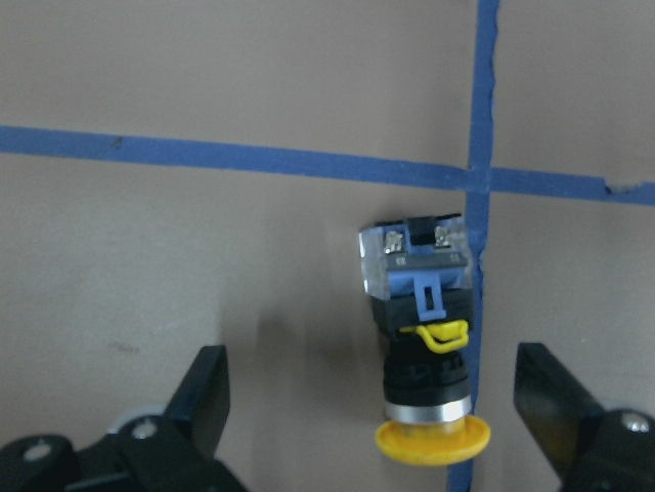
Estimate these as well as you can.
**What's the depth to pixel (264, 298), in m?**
Close to 0.179 metres.

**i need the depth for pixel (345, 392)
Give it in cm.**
Roughly 18.0 centimetres from the viewpoint.

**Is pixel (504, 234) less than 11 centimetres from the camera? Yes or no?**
No.

